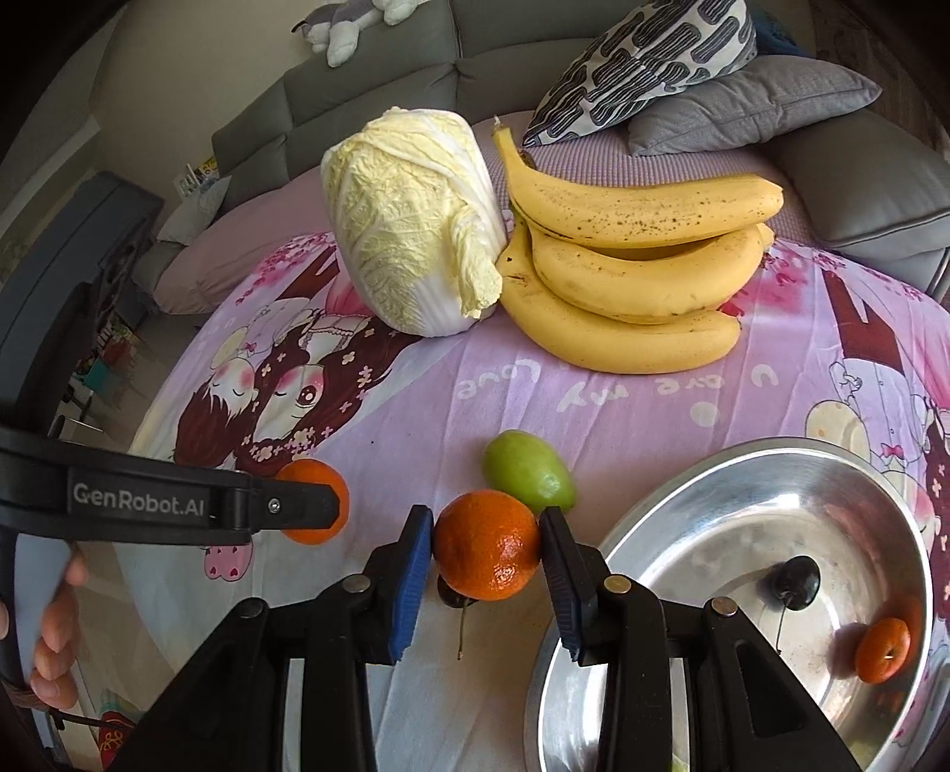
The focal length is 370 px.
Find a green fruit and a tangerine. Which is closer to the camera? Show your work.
Green fruit: at (522, 467), depth: about 17.7 cm
Tangerine: at (486, 537), depth: about 10.5 cm
Comparison: 10.5 < 17.7
Closer to the camera: tangerine
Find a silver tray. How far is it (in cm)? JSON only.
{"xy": [763, 502], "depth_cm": 14.8}
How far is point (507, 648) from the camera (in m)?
0.157
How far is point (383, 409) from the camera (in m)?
0.258
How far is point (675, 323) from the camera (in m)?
0.198
